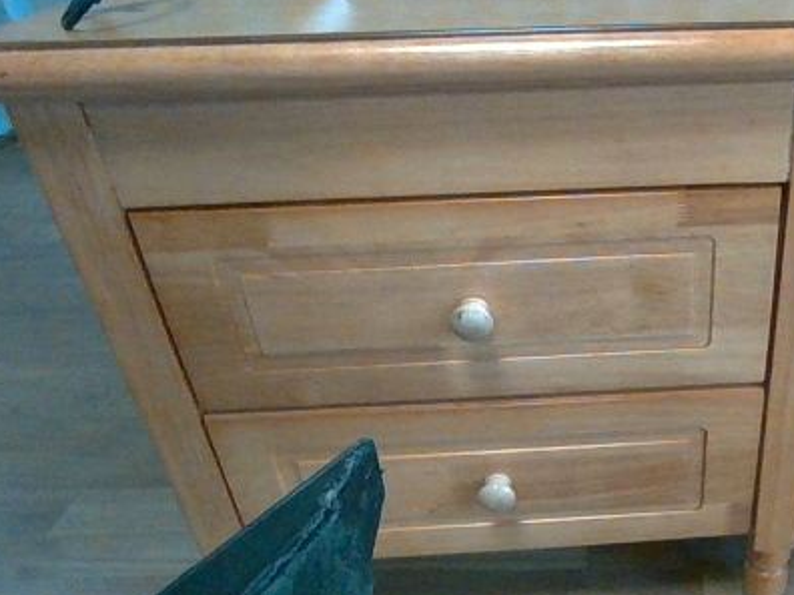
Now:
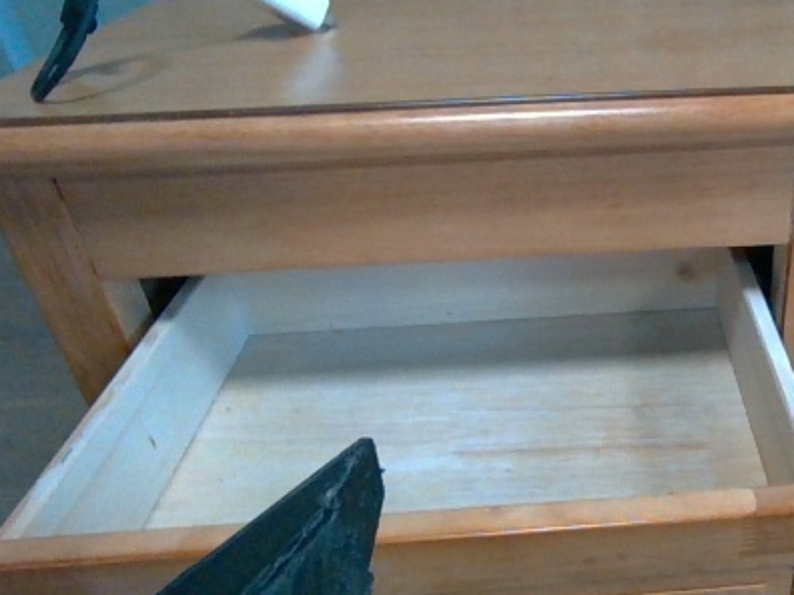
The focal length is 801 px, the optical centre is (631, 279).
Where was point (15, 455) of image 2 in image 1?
[24, 421]
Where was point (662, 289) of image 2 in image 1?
hidden
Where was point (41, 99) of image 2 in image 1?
[70, 27]
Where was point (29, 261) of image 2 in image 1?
[54, 187]
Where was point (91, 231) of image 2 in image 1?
[114, 157]
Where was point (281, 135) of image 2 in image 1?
[300, 61]
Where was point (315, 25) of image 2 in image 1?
out of view
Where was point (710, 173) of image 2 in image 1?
[711, 108]
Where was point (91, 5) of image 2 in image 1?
out of view
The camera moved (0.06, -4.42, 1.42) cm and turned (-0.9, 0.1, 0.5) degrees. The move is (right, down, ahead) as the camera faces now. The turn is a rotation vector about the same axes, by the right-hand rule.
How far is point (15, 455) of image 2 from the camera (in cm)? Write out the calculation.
Same point in image 1: (24, 421)
Lens distortion: too large to triangulate
Depth by eye ~ 87.9 cm
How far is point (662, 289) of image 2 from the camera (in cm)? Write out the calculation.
Same point in image 1: hidden, so can't triangulate
Depth by eye ~ 56.1 cm
